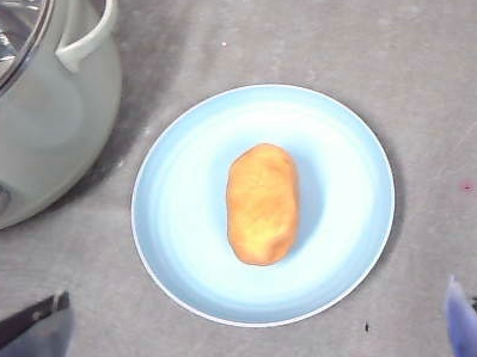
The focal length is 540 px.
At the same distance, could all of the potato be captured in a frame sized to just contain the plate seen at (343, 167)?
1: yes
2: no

1

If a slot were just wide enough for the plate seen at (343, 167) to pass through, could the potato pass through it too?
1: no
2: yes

2

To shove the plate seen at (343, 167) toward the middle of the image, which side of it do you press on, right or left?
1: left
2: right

2

